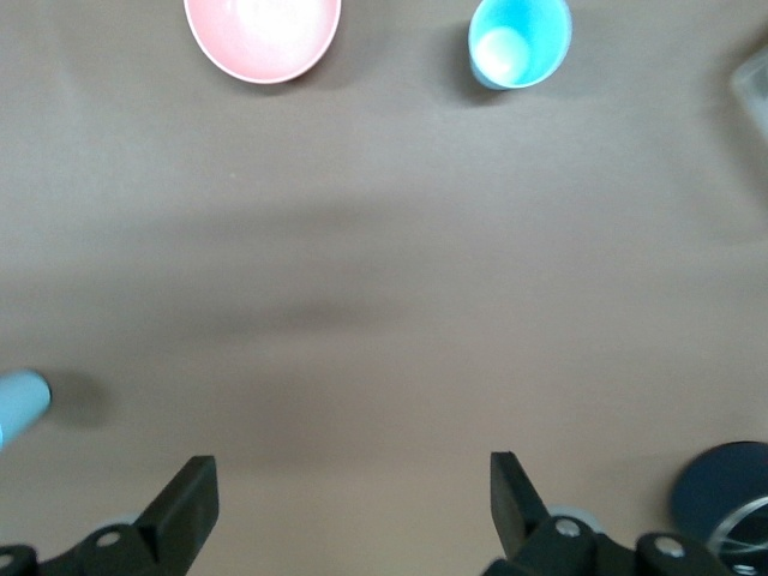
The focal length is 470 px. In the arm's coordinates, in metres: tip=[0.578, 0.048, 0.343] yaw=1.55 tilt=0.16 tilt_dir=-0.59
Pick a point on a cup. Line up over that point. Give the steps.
Cup: pixel (519, 36)
Going straight down, the gripper lands at: (401, 264)
Error right in the image ≈ 0.113 m
Error up in the image ≈ 0.220 m
Image right, in the arm's axes = (cos(yaw), sin(yaw)) = (cos(1.55), sin(1.55)) = (0.021, 1.000)
Image up, in the arm's axes = (-sin(yaw), cos(yaw)) = (-1.000, 0.021)
Move = error right × image right + error up × image up = 0.113 × (0.021, 1.000) + 0.220 × (-1.000, 0.021) = (-0.218, 0.118) m
Target = tip + move = (0.578, 0.048) + (-0.218, 0.118) = (0.360, 0.166) m
Length of the move = √((-0.218)² + 0.118²) = 0.248 m
Lined up before the move (within 0.02 m)? 0.248 ≥ 0.02, so no
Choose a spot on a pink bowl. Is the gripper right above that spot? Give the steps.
Pink bowl: pixel (259, 41)
Going straight down, the gripper lands at: (401, 264)
Error right in the image ≈ -0.136 m
Error up in the image ≈ 0.222 m
Image right, in the arm's axes = (cos(yaw), sin(yaw)) = (cos(1.55), sin(1.55)) = (0.021, 1.000)
Image up, in the arm's axes = (-sin(yaw), cos(yaw)) = (-1.000, 0.021)
Move = error right × image right + error up × image up = -0.136 × (0.021, 1.000) + 0.222 × (-1.000, 0.021) = (-0.225, -0.131) m
Target = tip + move = (0.578, 0.048) + (-0.225, -0.131) = (0.353, -0.083) m
Length of the move = √((-0.225)² + (-0.131)²) = 0.260 m
Lined up (within 0.02 m)? 0.260 ≥ 0.02, so no
